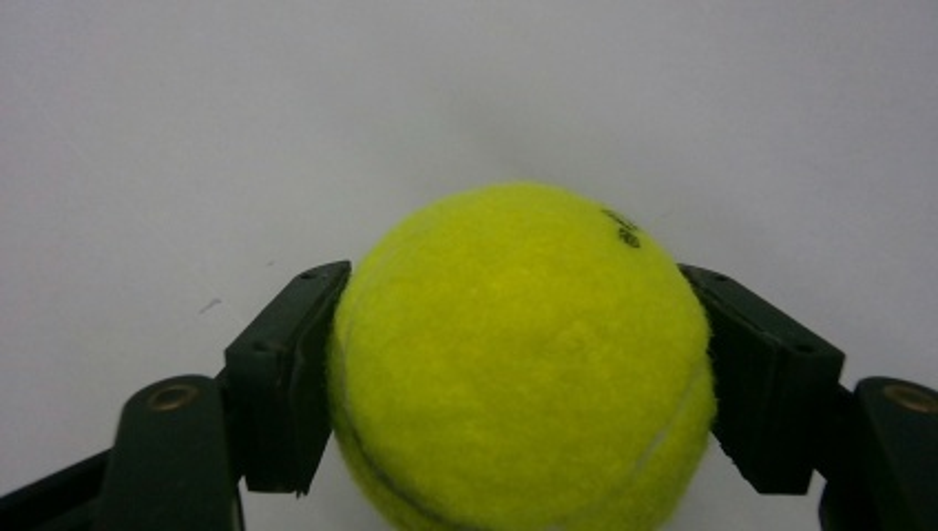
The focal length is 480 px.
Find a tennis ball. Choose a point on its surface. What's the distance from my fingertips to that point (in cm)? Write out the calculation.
Where the fingertips would meet: at (506, 293), depth ≈ 11.2 cm
Tennis ball: at (523, 403), depth ≈ 6.4 cm
Ahead = object depth − fingertip depth = 6.4 − 11.2 = -4.8 cm
Right of the fingertips ≈ -0.2 cm
Down from the fingertips ≈ 1.2 cm
Distance = √(ahead² + right² + down²) = √((-4.8)² + (-0.2)² + 1.2²) = 5.0 cm
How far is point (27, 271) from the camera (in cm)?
13.0
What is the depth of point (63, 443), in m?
0.117
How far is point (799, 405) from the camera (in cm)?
6.8
